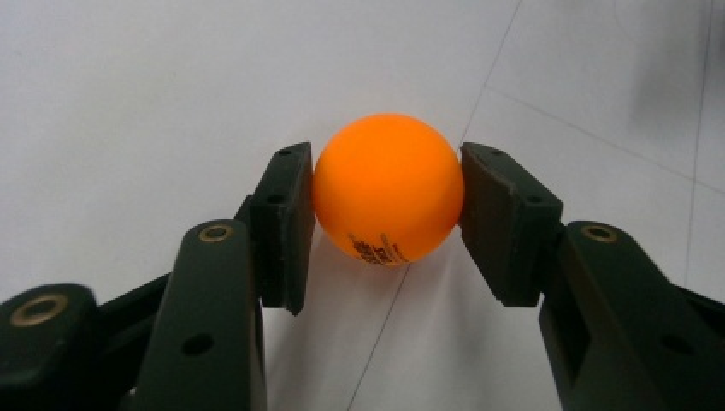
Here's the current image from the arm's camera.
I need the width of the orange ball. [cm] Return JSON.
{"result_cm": 3.6}

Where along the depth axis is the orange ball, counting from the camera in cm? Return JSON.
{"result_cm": 7.7}

